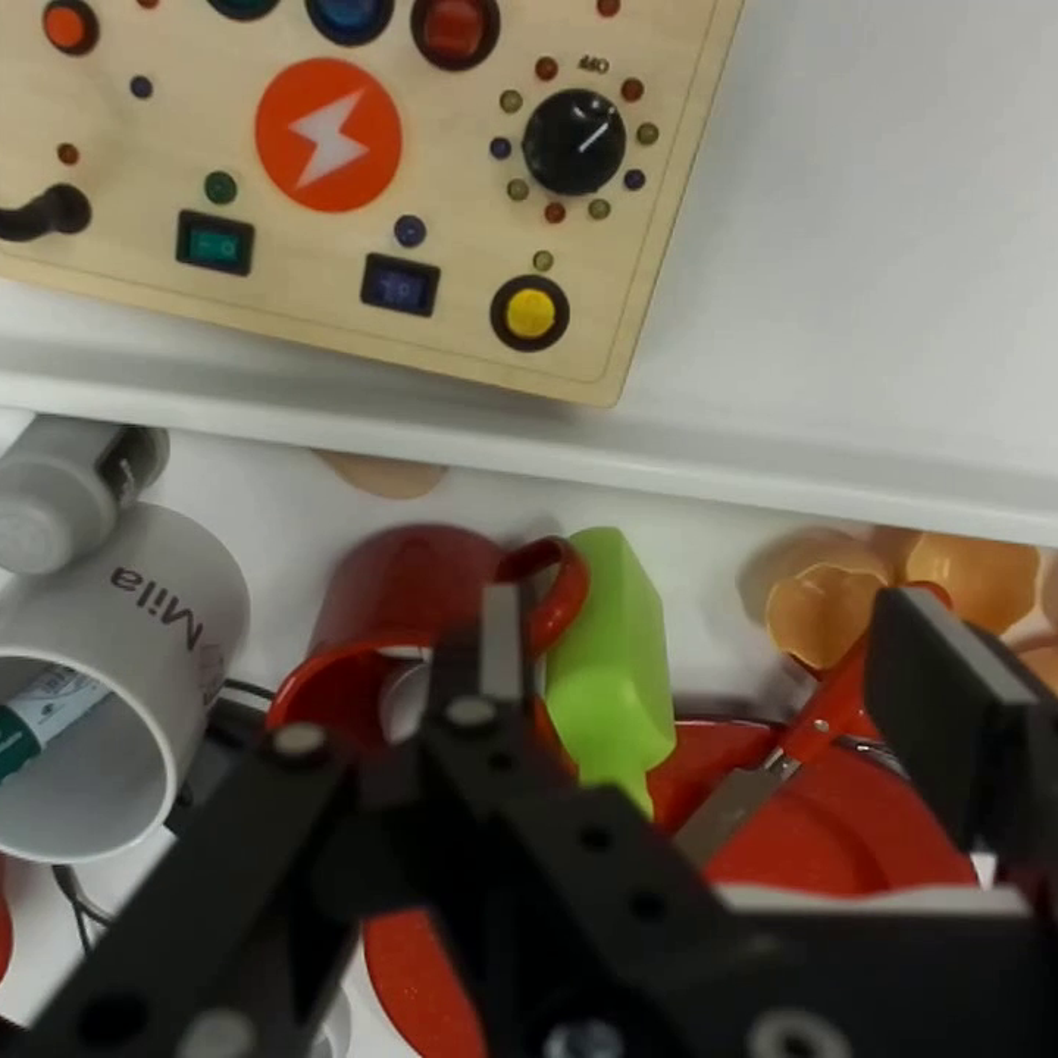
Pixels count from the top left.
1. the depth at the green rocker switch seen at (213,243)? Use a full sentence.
The green rocker switch seen at (213,243) has a depth from the camera of 30.2 centimeters.
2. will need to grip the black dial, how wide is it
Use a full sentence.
To grasp the black dial, the gripper must open about 2.7 centimeters.
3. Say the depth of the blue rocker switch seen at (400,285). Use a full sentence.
The estimated depth of the blue rocker switch seen at (400,285) from the camera is 30.4 centimeters.
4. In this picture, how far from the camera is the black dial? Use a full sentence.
The range from the camera to the black dial is 27.8 centimeters.
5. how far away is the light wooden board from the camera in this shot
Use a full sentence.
The scene depth at the light wooden board is 28.9 centimeters.
